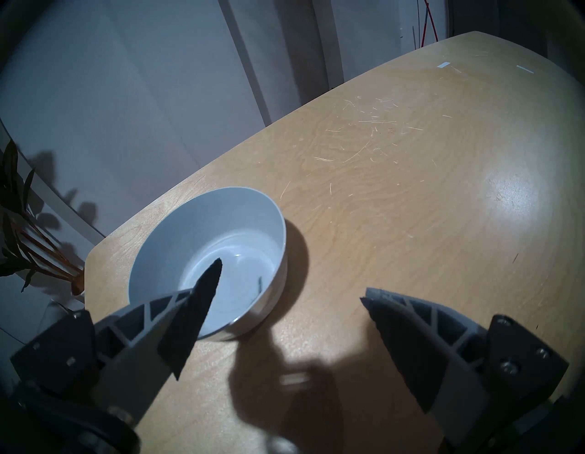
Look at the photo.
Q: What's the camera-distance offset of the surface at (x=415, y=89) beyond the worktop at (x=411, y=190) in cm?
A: 11.2 cm more distance.
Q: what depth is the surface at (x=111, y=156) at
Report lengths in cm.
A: Its depth is about 114.6 cm.
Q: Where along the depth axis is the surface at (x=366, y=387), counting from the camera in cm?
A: I'd say 11.5 cm.
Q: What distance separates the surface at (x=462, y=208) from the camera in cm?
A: Approximately 16.6 cm.
